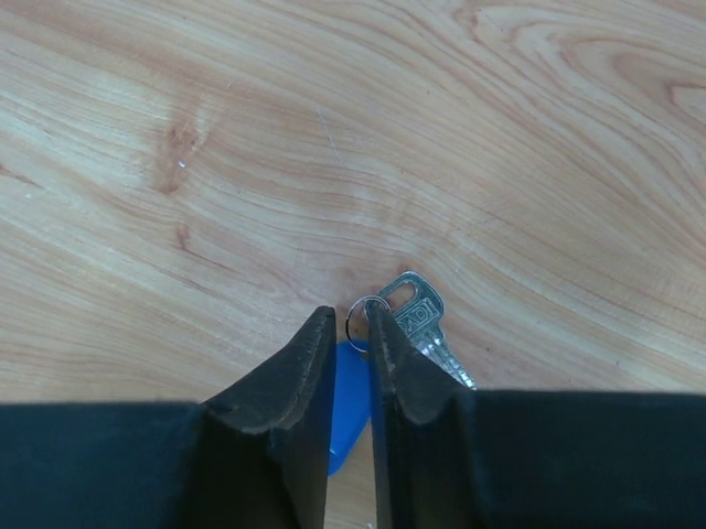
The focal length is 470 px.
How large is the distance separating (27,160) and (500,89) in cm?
17.3

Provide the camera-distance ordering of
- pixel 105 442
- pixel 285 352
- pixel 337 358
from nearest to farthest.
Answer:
pixel 105 442 → pixel 285 352 → pixel 337 358

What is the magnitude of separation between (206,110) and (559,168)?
4.92 inches

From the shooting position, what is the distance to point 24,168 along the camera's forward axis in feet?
0.566

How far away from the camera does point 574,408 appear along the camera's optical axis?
0.034 m

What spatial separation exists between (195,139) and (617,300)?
15.4 centimetres

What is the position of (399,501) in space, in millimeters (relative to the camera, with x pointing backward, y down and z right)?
(-63, 31, 6)

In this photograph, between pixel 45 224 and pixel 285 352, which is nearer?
pixel 285 352

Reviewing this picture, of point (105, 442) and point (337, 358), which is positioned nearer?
point (105, 442)

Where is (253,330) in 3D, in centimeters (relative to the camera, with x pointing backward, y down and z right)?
(-16.1, 2.2, -3.4)

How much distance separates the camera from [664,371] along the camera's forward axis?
15.0 cm

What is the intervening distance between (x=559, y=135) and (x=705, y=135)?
0.048 m

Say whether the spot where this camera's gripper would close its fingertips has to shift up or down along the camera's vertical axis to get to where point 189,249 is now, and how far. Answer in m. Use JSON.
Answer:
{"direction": "up", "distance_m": 0.022}

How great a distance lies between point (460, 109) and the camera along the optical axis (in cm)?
16.3

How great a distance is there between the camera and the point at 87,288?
16.7cm

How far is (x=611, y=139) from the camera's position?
15.8 centimetres

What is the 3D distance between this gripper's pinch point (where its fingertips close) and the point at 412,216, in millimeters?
44

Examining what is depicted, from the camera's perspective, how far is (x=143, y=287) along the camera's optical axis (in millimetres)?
165

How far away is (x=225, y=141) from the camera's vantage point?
0.168m

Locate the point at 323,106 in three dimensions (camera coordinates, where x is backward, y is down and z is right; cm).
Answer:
(-16.7, -5.6, -1.0)

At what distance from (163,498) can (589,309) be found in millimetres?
152

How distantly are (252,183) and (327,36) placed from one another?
5.9 centimetres

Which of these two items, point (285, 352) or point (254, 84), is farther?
point (254, 84)

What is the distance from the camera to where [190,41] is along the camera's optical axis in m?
0.172

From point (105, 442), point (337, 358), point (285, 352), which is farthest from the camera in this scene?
point (337, 358)

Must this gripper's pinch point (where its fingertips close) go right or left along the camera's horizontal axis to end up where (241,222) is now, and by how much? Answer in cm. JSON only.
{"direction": "left", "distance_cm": 3.3}

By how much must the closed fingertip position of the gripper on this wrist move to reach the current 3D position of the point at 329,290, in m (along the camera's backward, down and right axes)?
(-0.011, -0.008, -0.002)
